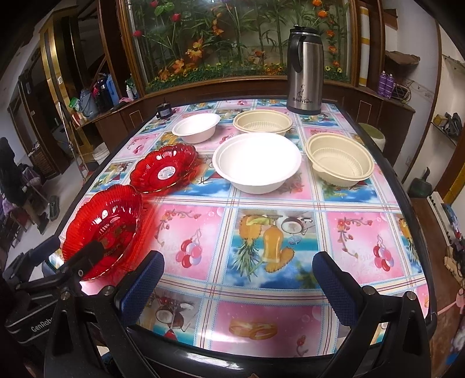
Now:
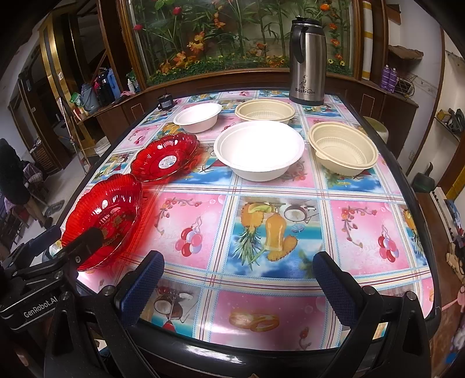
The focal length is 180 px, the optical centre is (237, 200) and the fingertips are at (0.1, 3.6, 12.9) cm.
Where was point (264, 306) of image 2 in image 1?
[262, 315]
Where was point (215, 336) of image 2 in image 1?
[216, 344]
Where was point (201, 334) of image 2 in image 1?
[202, 342]
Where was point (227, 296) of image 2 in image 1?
[226, 306]
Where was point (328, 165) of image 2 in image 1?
[324, 177]
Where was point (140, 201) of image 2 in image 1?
[140, 212]
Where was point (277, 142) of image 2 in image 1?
[275, 154]
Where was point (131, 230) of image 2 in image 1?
[132, 242]
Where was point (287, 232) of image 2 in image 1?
[284, 244]
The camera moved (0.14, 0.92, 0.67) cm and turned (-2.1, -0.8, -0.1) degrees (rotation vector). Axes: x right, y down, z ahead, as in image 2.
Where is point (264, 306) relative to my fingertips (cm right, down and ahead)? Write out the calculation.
Match in image 1: (262, 315)
Lens distortion: too large to triangulate
Depth by eye: about 17.3 cm
Right of the camera: about 3.0 cm
Down from the camera: about 11.7 cm
Offset = (right, down, depth) - fingertips = (3.0, 11.7, 17.3) - (0.1, 3.6, 12.9) = (2.9, 8.1, 4.4) cm
Between the fingers? no
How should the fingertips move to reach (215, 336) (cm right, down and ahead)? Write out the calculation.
Match in image 1: (216, 344)
Lens distortion: too large to triangulate
Depth by eye: about 15.5 cm
Right of the camera: about -2.4 cm
Down from the camera: about 15.0 cm
Offset = (right, down, depth) - fingertips = (-2.4, 15.0, 15.5) - (0.1, 3.6, 12.9) = (-2.5, 11.4, 2.6) cm
Between the fingers? no
